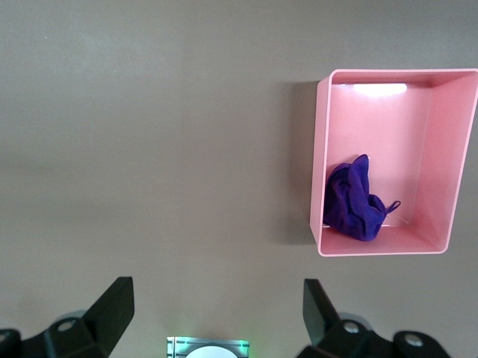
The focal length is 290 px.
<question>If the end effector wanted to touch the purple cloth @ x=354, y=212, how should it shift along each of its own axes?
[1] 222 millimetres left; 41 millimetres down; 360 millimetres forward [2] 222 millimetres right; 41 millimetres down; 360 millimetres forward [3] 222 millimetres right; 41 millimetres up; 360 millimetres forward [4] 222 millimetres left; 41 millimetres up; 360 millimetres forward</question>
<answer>[2]</answer>
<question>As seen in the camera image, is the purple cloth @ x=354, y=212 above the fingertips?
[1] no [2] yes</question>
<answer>[2]</answer>
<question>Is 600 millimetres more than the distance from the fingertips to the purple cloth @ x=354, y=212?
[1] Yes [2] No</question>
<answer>[1]</answer>
